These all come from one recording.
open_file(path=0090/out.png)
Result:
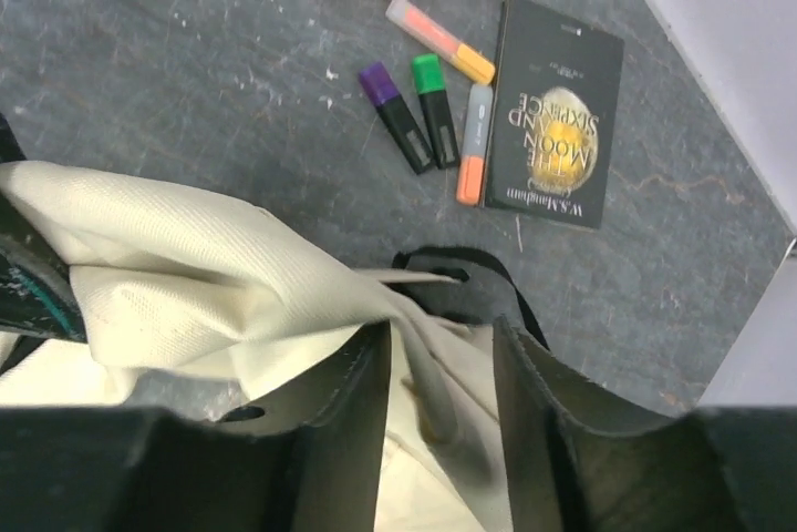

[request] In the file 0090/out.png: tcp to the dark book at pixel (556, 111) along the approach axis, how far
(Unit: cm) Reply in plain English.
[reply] For the fingertips to be even with the dark book at pixel (556, 111), the arm must advance 36.2 cm.
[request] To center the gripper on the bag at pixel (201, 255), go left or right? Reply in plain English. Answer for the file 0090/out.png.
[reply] Horizontally, the bag at pixel (201, 255) is offset from the gripper to the left.
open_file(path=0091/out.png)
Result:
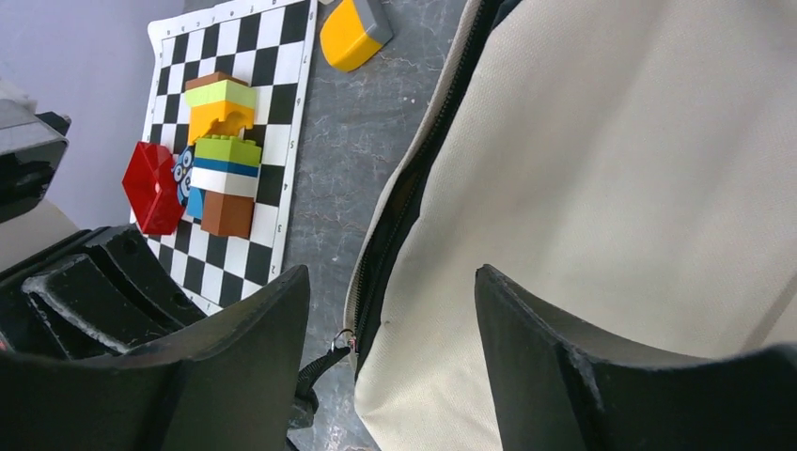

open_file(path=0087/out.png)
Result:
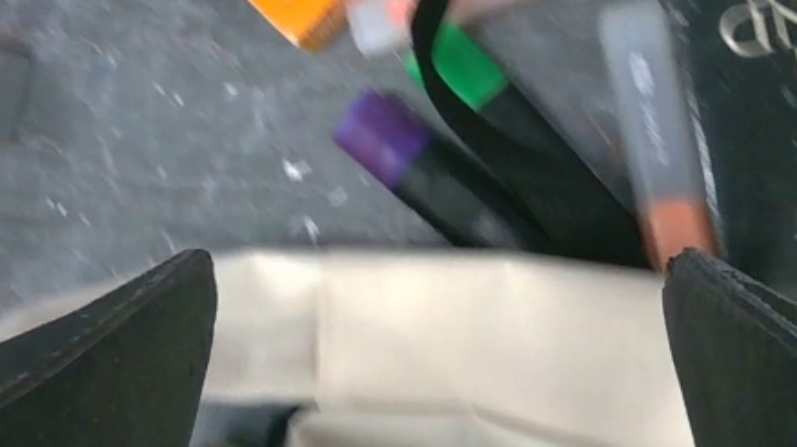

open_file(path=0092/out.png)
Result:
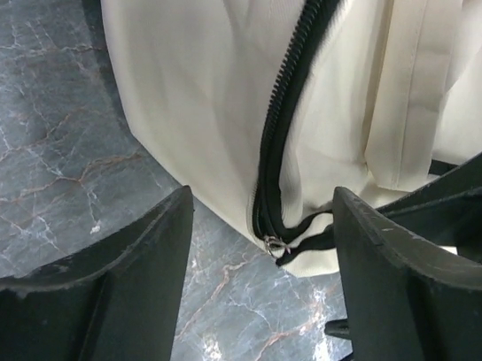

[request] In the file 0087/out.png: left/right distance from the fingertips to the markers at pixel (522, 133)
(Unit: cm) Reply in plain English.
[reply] To line the gripper up with the markers at pixel (522, 133), it needs to move 2.9 cm right.
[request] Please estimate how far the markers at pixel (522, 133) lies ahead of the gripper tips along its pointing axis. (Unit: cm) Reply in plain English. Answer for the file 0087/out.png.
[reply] The axial distance from the jaws to the markers at pixel (522, 133) is 11.1 cm.
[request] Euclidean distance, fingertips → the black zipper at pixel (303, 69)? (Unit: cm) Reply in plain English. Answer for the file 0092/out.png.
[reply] The Euclidean distance from the gripper fingertips to the black zipper at pixel (303, 69) is 5.8 cm.
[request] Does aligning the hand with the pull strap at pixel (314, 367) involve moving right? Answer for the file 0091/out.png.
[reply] no
